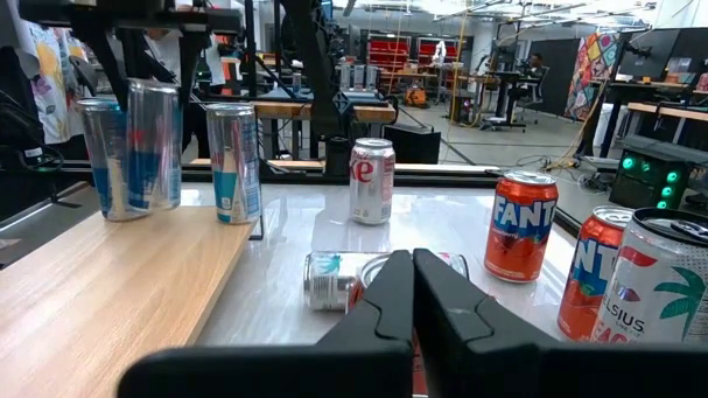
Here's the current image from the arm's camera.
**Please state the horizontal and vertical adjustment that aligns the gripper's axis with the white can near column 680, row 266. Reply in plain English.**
To center the white can near column 680, row 266 on the tool axis, the gripper moves 15.1 centimetres right and 4.2 centimetres down.

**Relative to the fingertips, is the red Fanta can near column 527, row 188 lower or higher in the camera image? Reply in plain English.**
The red Fanta can near column 527, row 188 is higher in the camera image.

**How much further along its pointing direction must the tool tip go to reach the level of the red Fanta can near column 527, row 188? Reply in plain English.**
The gripper's remaining advance to be level with the red Fanta can near column 527, row 188 is 29.7 centimetres.

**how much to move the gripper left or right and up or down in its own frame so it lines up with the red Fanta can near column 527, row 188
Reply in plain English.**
To line the gripper up with the red Fanta can near column 527, row 188 in its own frame, it should move 15.6 centimetres right and 6.6 centimetres down.

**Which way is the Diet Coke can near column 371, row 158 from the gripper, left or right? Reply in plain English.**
With the gripper as reference, the Diet Coke can near column 371, row 158 sits to the left.

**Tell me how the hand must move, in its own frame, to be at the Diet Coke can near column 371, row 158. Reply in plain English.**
In the end effector's own frame, reaching the Diet Coke can near column 371, row 158 takes a move of 1.3 centimetres left, 6.5 centimetres down and 43.4 centimetres forward.

